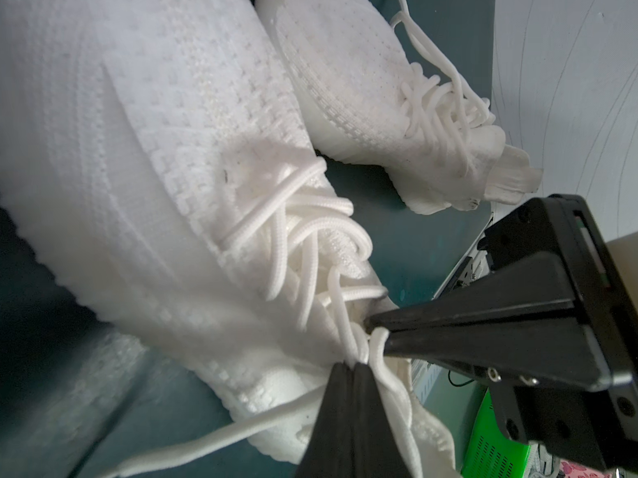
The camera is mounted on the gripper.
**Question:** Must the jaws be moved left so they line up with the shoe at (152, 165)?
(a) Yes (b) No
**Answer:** a

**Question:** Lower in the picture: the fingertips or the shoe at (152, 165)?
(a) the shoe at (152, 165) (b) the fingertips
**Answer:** b

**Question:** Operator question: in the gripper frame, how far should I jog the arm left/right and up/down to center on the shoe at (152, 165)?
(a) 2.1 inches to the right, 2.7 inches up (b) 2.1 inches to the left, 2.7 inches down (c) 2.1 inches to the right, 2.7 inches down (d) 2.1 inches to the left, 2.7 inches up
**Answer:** d

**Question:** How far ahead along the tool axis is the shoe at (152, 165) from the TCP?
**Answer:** 0.4 inches

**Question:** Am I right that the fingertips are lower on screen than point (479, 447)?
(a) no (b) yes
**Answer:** a

